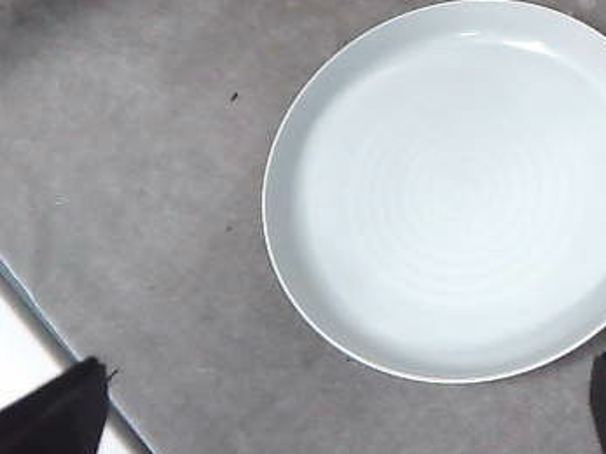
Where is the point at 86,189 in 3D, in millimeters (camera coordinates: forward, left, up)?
(446, 120, 21)

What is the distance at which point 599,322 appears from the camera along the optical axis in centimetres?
30.9

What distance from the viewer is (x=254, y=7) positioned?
1.473 ft

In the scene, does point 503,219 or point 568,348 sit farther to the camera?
point 503,219

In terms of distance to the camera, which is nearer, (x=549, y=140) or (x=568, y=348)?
(x=568, y=348)

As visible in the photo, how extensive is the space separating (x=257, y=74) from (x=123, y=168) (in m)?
0.09

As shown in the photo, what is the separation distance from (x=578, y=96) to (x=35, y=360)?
0.30 m

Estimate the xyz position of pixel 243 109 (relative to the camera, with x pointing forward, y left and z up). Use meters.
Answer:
(0.427, 0.032, 0.064)

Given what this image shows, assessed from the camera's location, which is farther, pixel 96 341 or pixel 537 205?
pixel 96 341

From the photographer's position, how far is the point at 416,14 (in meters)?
0.39

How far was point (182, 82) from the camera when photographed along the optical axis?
1.470ft

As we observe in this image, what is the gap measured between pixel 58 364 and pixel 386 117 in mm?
208

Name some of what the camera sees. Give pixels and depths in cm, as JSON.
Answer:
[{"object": "plate", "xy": [470, 185], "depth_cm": 36.2}]

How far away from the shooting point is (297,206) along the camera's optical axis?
38.6cm

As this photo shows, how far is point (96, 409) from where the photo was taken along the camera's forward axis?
12.1 cm

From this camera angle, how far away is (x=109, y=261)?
0.42 metres

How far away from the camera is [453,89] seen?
0.38 metres

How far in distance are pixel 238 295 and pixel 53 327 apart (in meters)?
0.11
